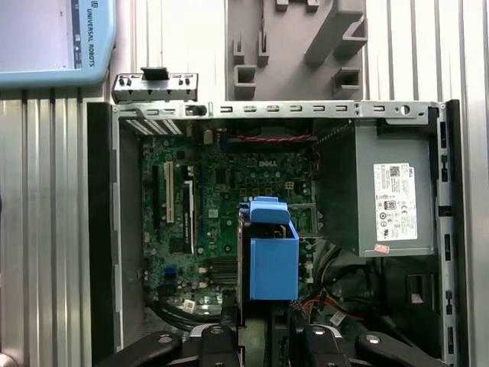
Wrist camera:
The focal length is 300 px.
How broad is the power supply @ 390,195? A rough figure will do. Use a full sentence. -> The real-world width of the power supply @ 390,195 is close to 14 cm.
